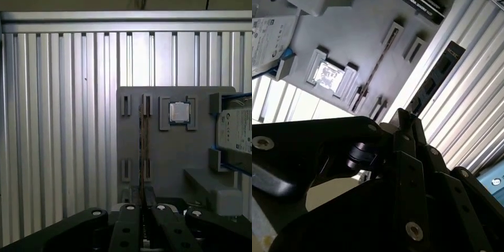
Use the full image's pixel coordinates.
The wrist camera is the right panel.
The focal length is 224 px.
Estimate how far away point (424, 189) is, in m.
0.08
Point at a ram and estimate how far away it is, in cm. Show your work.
Pixel: (439, 73)
Opposite edges: (413, 112), (458, 45)
Size in pixels = √((458 - 413)² + (112 - 45)²) = 81 px
Physical size ≈ 5.1 cm
Depth = focal length × physical size / size in pixels = 224 × 5.1 / 81 = 14.1 cm
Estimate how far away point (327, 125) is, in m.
0.09
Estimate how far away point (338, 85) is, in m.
0.33
